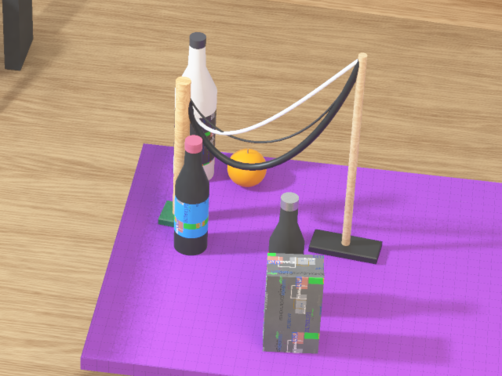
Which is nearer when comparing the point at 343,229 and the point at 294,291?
the point at 294,291

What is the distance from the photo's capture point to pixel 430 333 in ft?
11.275

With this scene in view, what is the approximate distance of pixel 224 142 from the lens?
513.0 centimetres

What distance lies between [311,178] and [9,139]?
4.985 feet

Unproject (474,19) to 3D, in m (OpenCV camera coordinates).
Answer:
(0.619, -0.467, 5.610)

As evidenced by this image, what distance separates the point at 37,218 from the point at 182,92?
1451mm

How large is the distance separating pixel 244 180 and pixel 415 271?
1.213ft

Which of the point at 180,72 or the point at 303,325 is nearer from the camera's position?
the point at 303,325

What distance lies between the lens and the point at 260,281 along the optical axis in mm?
3526

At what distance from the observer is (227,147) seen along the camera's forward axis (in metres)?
5.112

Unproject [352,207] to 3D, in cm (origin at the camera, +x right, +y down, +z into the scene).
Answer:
(17.8, 3.5, 354.4)

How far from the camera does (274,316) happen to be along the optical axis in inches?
131.23

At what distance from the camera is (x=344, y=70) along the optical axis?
3.377 meters

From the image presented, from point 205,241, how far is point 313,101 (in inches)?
69.44

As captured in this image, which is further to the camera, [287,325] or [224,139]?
[224,139]

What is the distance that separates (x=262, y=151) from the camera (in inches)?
200.99

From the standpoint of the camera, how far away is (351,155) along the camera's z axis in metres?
3.472
